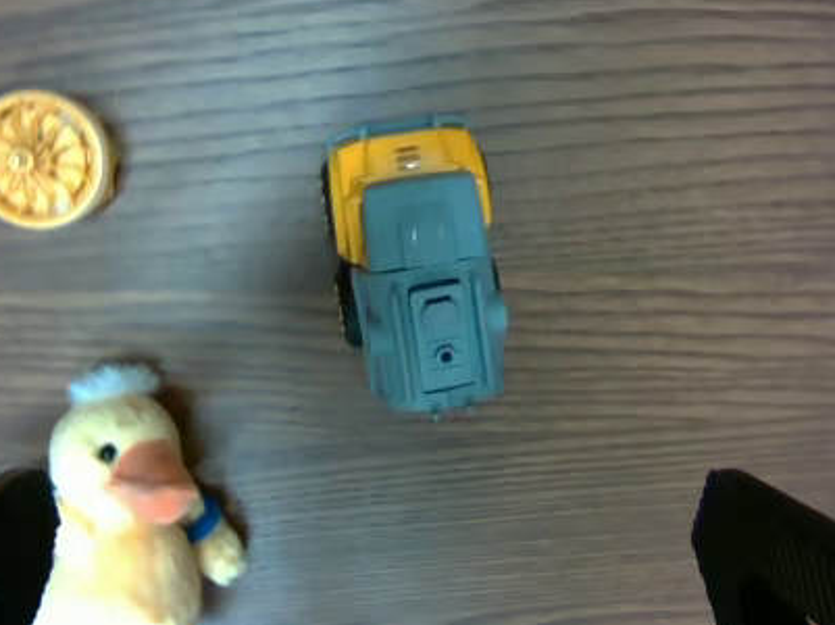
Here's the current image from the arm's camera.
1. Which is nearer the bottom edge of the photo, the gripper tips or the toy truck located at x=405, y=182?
the gripper tips
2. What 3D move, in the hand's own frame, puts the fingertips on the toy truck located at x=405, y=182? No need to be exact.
0 in right / 0 in up / 5 in forward
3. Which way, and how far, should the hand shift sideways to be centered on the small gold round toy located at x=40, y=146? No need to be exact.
5 in left
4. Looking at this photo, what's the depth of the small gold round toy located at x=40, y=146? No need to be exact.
10 in
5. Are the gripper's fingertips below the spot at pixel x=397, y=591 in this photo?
no
